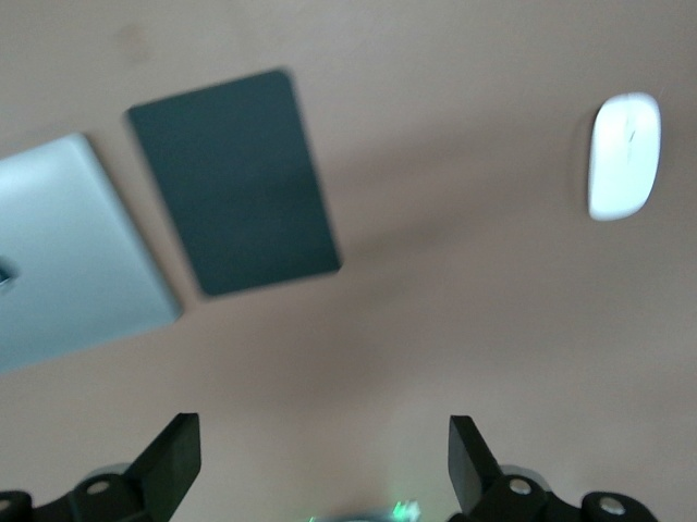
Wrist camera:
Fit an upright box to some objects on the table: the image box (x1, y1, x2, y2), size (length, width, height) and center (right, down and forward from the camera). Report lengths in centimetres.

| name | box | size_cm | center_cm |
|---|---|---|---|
| white computer mouse | [588, 92, 661, 221] | [11.7, 6.1, 1.8] | [26.2, -9.8, 40.3] |

